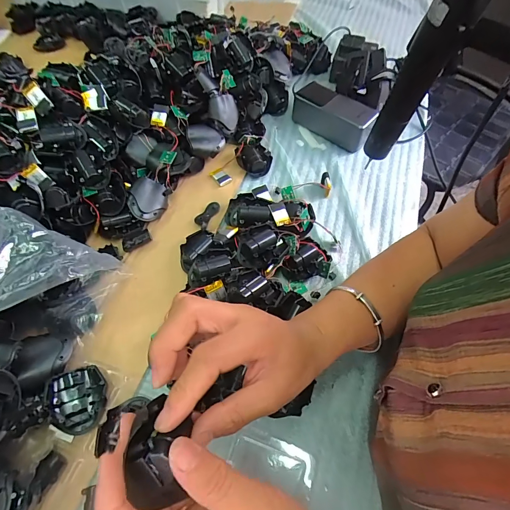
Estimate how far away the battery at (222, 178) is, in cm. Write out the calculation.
Edges: (214, 170), (227, 184)
True span: about 2.8 cm
Span in pixels = sqrt((227 - 214)^2 + (184 - 170)^2) = 19 px
Focal length: about 330 px
Distance = focal length * true span / span in pixels = 330 * 2.8 / 19 = 48.6 cm
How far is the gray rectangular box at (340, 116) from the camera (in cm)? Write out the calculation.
Edges: (294, 94), (369, 131)
True span: about 13.5 cm
Span in pixels = sqrt((369 - 294)^2 + (131 - 94)^2) = 84 px
Distance = focal length * true span / span in pixels = 330 * 13.5 / 84 = 53.0 cm
